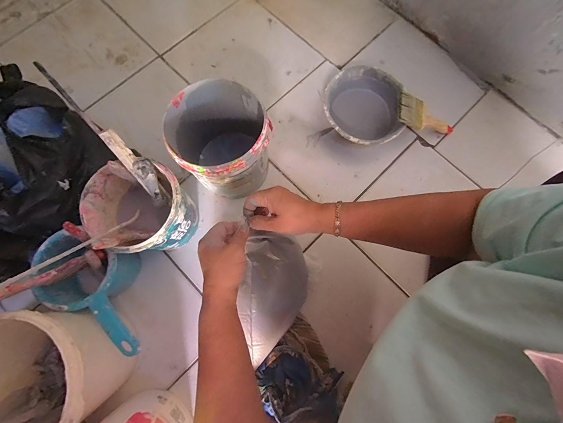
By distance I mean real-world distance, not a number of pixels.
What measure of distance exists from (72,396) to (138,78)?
0.682 meters

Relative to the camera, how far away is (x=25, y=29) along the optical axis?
671mm

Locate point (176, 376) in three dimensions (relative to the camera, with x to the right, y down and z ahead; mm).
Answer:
(-213, 333, 511)

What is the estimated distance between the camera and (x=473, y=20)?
594 mm

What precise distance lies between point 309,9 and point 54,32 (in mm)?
695

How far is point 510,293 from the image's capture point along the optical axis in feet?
0.653

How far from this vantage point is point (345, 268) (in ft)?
1.892

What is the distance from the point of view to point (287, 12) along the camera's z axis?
0.709 meters

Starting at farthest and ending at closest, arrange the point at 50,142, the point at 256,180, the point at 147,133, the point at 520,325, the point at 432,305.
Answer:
the point at 147,133, the point at 256,180, the point at 50,142, the point at 432,305, the point at 520,325

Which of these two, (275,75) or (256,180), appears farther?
(275,75)

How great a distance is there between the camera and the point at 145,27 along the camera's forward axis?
0.686 m

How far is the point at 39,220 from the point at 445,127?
33.34 inches

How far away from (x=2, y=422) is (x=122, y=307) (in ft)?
0.666

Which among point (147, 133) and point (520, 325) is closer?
point (520, 325)

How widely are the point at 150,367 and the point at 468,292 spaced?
1.872 ft

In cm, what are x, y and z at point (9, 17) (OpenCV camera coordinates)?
(-72.6, -51.7, 67.5)

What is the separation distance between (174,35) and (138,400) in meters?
0.861

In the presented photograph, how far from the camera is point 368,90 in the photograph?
623mm

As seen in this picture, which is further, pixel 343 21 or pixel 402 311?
pixel 343 21

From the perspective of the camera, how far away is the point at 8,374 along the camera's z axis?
0.428 metres

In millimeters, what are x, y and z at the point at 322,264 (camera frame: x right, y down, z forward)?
(95, 122, 581)

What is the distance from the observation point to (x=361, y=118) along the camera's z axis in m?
0.632

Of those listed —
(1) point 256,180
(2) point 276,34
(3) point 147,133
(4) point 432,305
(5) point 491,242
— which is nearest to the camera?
(4) point 432,305
